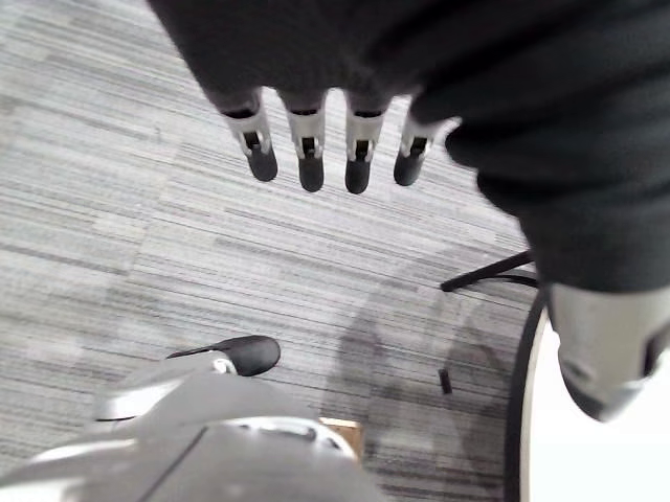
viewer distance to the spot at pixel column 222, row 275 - 56.7 cm
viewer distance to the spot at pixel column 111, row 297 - 51.2 cm
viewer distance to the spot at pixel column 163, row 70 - 65.2 cm
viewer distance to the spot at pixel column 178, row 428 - 15.2 cm
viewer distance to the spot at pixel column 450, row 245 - 73.7 cm
